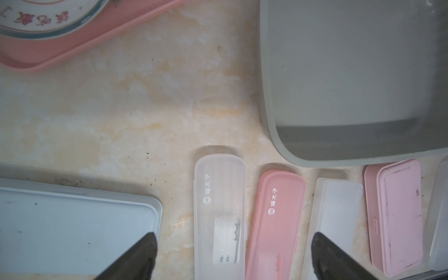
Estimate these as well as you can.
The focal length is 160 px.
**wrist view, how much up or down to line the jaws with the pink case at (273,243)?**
down 15.7 centimeters

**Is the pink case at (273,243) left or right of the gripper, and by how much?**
right 7.2 centimeters

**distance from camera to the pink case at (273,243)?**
about 25.4 centimeters

